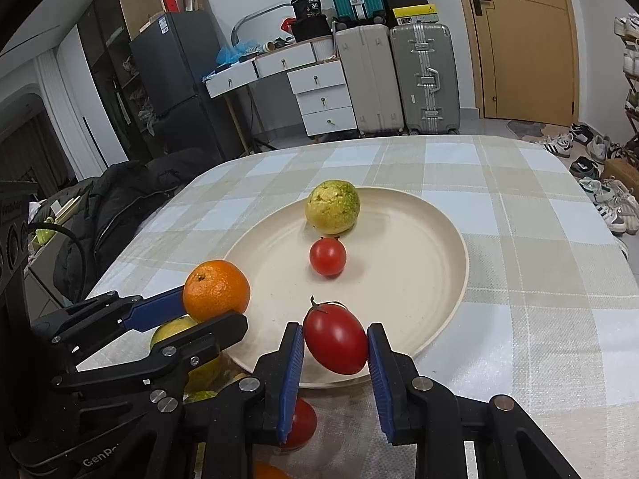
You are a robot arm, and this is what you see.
[INFO] farther object (the round tomato seen at x=334, y=336 | the small red tomato seen at x=327, y=256): the small red tomato
[INFO] the cream plate/the small orange seen at x=215, y=288 farther from lens: the cream plate
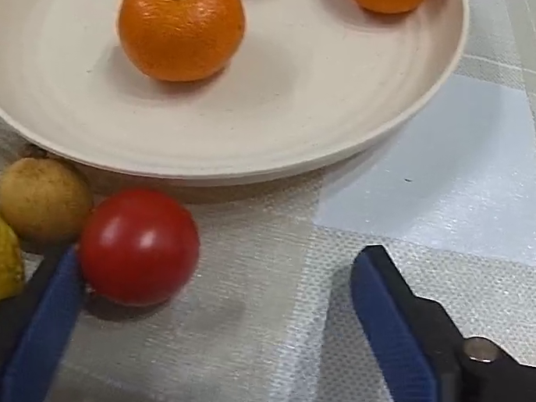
[INFO] farther object (the red tomato seen at x=140, y=242 | the plate): the plate
